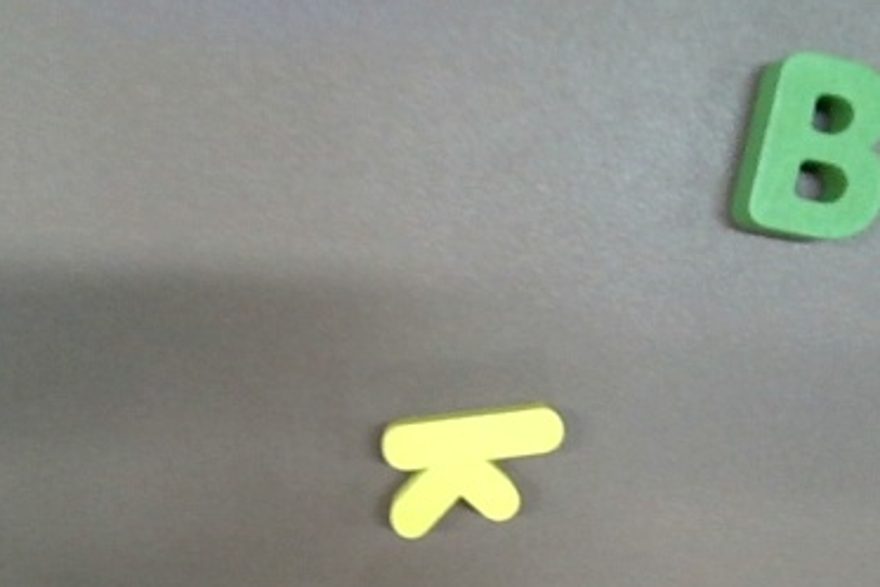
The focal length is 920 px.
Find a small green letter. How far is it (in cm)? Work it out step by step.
Pixel: (812, 177)
Endpoints: (801, 237), (837, 57)
Size in pixels = sqrt((837 - 801)^2 + (237 - 57)^2) = 184 px
Real size: about 3.2 cm
Depth = focal length * real size / size in pixels = 920 * 3.2 / 184 = 16.0 cm
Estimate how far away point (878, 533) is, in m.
0.185
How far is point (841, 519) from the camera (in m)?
0.184
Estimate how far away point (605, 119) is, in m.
0.167
